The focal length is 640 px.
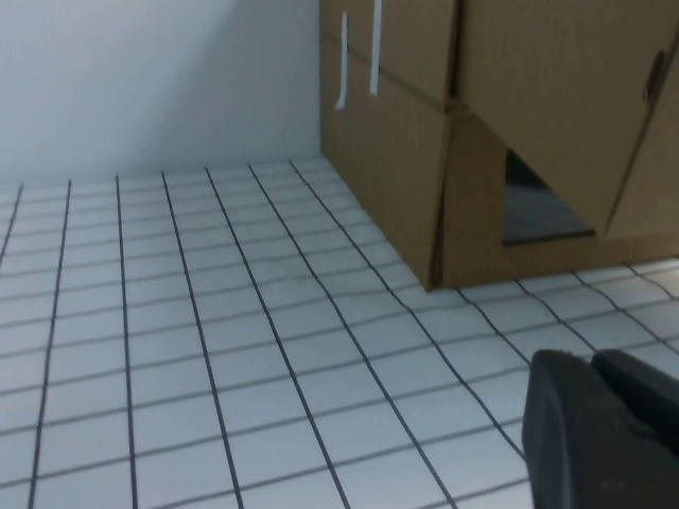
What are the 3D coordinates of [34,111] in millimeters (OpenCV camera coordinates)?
(-310, -158, 675)

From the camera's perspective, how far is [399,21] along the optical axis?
0.49 meters

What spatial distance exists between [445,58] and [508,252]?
0.520ft

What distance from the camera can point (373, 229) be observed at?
0.60 metres

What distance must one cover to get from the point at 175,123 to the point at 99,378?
388 millimetres

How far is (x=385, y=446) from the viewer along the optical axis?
35.3 centimetres

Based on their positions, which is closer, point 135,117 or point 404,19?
point 404,19

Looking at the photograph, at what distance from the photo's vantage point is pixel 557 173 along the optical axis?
1.081ft

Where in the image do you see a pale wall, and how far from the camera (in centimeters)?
(160,74), 69.1 centimeters

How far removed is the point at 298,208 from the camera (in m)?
0.64

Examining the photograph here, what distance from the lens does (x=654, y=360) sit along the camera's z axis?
0.42 m

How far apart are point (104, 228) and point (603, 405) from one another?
573 mm

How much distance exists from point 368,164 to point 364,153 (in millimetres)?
17

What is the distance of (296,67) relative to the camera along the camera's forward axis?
727 millimetres

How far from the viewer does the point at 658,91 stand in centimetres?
25.9

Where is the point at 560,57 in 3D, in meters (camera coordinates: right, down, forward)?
(0.111, -0.100, 0.315)

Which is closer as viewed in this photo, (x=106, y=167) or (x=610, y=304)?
(x=610, y=304)

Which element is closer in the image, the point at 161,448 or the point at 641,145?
the point at 641,145
